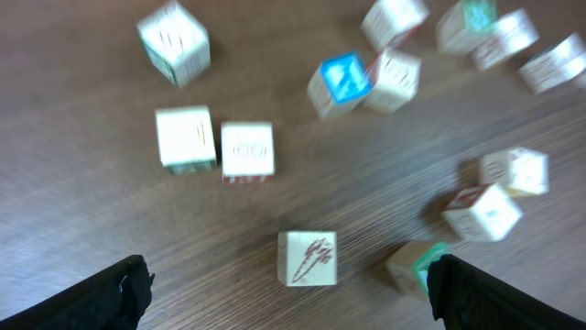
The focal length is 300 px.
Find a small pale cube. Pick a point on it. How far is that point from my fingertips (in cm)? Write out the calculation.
Where the fingertips would meet: pixel (290, 271), depth ≈ 9.5 cm
Small pale cube: pixel (184, 123), depth ≈ 17.6 cm
Forward = object depth − fingertip depth = 17.6 − 9.5 = 8.1 cm
Right of the fingertips ≈ -6.4 cm
Down from the fingertips ≈ -5.9 cm
Straight-line distance = √(forward² + right² + down²) = √(8.1² + (-6.4)² + (-5.9)²) = 11.9 cm
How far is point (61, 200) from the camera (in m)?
0.18
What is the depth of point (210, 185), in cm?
20.1
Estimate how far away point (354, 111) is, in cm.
23.7
